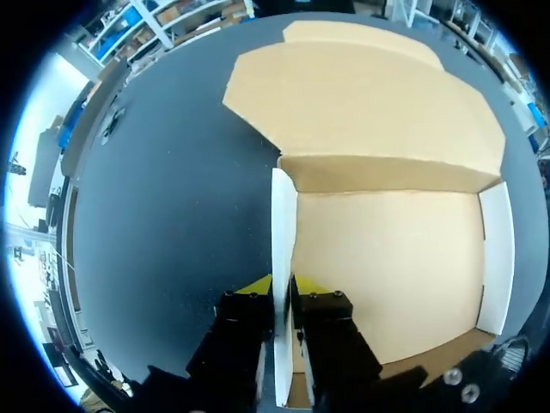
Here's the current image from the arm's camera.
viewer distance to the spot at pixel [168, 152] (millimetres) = 160
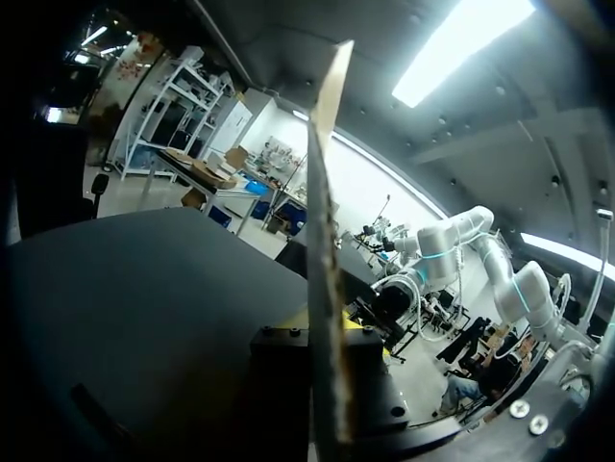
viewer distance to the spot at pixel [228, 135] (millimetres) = 3299
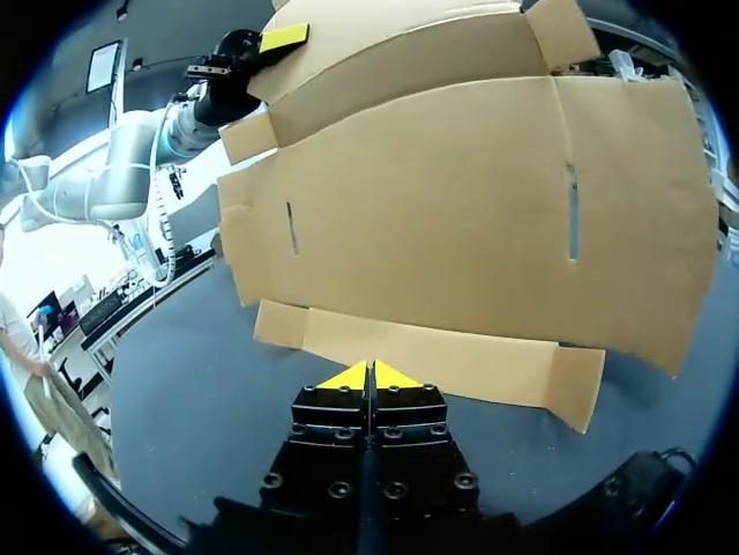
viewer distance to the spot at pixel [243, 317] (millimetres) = 272
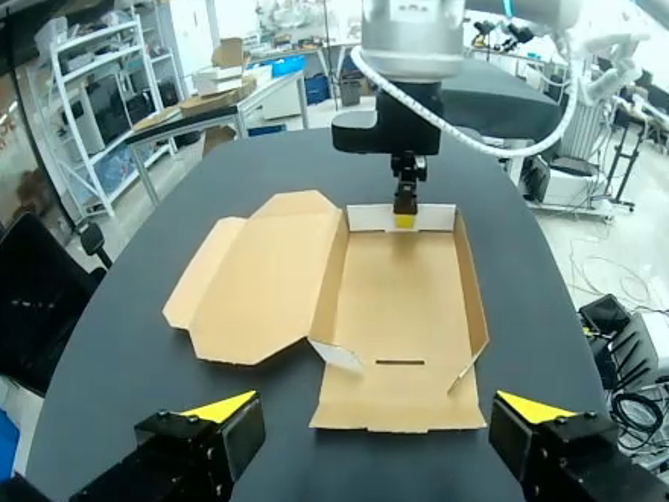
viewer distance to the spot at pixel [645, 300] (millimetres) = 1017
